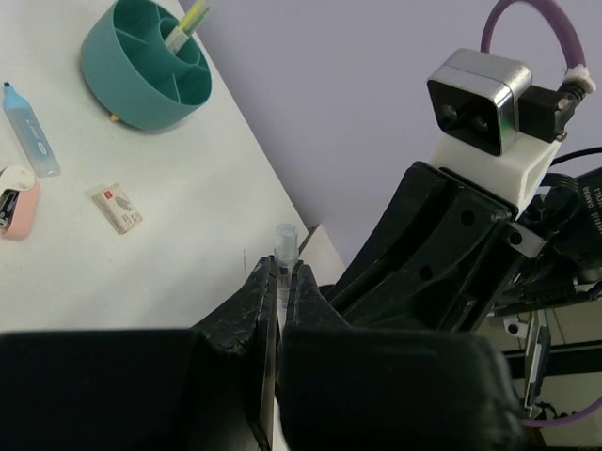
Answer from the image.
- 3D dist the spot at column 79, row 340 to the spot at column 438, row 349: 0.03 metres
- 3D dist the spot at column 166, row 180 to the spot at column 429, row 237: 0.43 metres
- 3D dist the spot at column 518, row 274 to the spot at column 195, row 414: 0.24 metres
- the spot at column 429, row 237 depth estimate: 0.18 metres
